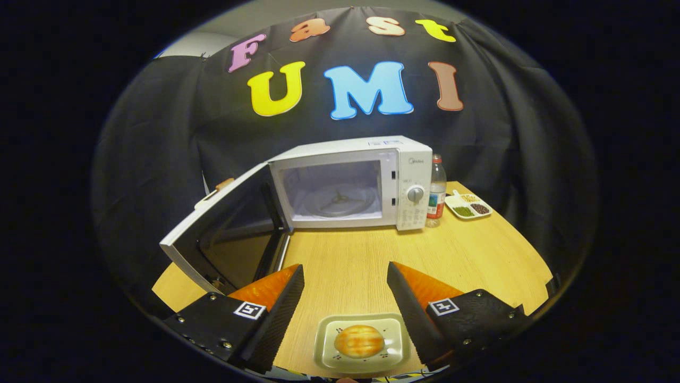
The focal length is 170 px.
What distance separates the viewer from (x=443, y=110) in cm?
56.3

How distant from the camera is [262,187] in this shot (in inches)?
14.21

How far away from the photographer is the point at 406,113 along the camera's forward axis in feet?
1.977

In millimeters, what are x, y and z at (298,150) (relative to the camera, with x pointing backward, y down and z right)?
(-520, -175, -148)

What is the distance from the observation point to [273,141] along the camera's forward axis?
2.366 ft

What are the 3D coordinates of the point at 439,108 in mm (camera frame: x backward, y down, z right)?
(-561, -437, 400)

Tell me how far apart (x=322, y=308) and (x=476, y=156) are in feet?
2.893

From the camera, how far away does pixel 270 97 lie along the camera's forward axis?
619 millimetres

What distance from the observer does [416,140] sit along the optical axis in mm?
654

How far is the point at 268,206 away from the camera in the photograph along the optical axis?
39.5 centimetres

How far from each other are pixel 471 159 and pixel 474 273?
24.76 inches

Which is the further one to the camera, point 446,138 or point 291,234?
point 446,138

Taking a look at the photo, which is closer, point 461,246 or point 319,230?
point 461,246

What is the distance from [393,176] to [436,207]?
0.529 ft

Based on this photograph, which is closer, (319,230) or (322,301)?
(322,301)

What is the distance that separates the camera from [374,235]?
0.435 meters

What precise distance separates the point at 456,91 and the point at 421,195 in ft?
2.060

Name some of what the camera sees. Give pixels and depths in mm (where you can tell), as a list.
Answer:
- wooden table [478, 250]: 310 mm
- bun plate [363, 348]
- microwave [351, 183]: 640 mm
